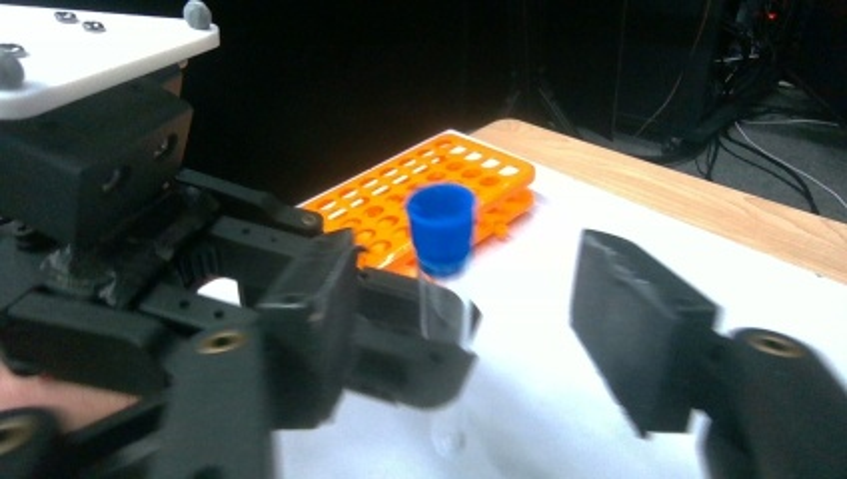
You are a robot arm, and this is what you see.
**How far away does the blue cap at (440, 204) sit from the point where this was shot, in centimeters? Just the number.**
10.2

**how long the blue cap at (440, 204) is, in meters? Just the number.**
0.022

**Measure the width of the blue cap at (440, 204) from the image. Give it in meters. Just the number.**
0.014

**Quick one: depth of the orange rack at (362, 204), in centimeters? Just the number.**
37.7

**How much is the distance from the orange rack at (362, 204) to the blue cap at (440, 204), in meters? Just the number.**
0.282

